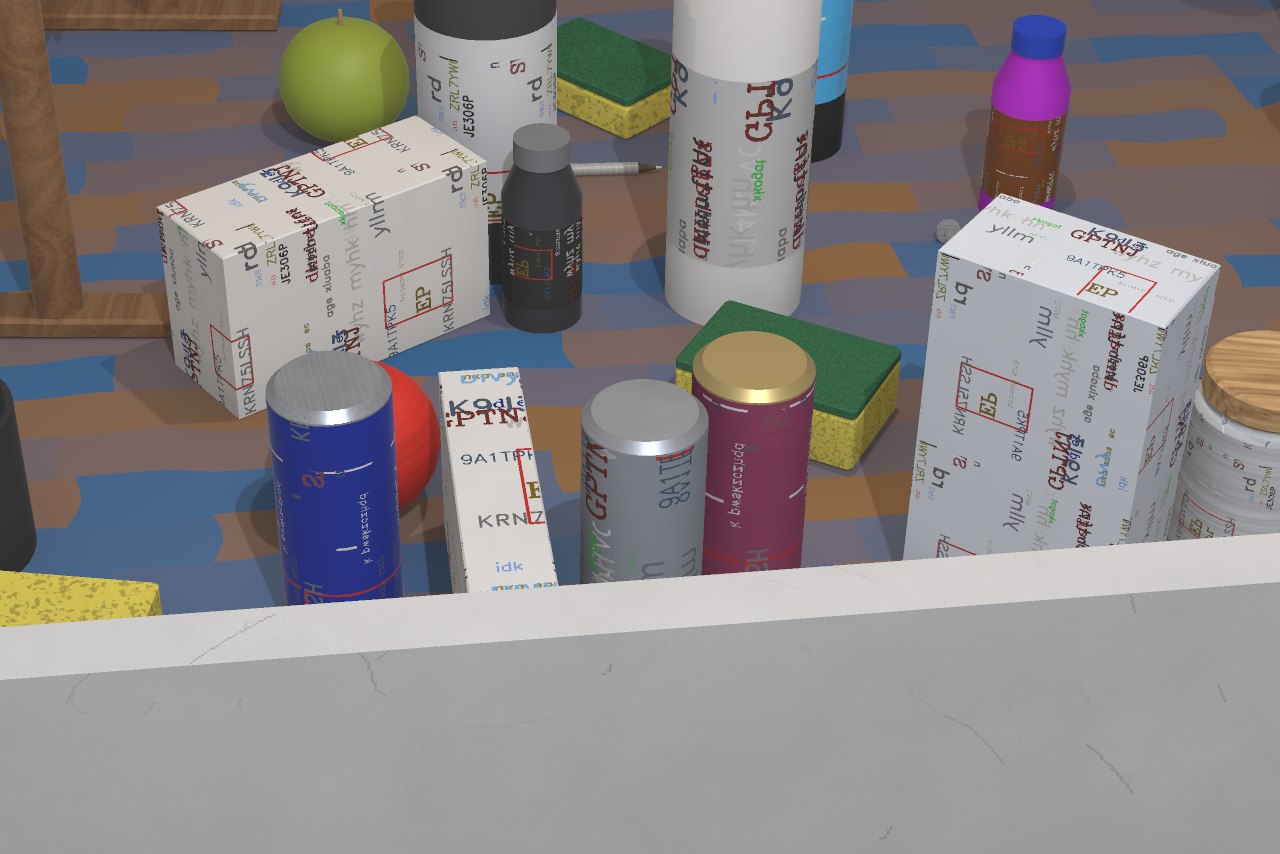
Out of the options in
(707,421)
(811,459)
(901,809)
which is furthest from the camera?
(811,459)

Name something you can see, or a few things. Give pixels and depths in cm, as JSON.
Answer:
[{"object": "sponge", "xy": [611, 79], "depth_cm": 140.7}]

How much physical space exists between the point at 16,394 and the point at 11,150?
12.5cm

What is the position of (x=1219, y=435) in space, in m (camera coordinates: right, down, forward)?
(0.255, 0.004, 0.996)

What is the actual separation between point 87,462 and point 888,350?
0.41 meters

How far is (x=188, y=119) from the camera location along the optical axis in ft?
4.64

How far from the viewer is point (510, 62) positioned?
3.900ft

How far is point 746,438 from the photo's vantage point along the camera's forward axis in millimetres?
964

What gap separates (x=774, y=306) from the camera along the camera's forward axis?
1.23 metres

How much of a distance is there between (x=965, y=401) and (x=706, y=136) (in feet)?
0.84

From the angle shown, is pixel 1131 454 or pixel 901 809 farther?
pixel 1131 454

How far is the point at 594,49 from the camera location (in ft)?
4.72

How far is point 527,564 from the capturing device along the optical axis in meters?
0.93

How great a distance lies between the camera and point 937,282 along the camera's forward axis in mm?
962

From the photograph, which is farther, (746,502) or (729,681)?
(746,502)

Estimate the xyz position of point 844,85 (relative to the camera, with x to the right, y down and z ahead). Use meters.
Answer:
(0.124, -0.207, 1.374)

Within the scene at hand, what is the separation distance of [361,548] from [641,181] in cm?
45.2

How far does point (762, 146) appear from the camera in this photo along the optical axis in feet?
3.83
